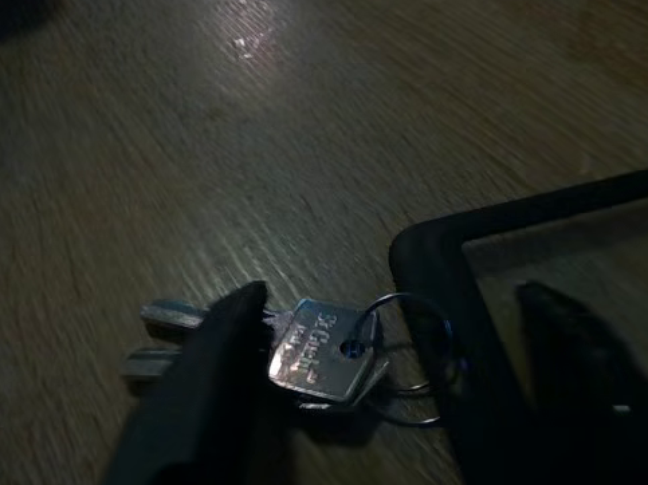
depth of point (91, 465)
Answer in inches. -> approximately 4.2in
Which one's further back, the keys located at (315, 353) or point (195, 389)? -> the keys located at (315, 353)
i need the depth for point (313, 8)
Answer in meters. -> approximately 0.201m
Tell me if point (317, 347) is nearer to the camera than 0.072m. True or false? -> false
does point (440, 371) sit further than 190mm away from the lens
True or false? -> false
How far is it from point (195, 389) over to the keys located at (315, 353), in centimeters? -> approximately 3.9cm
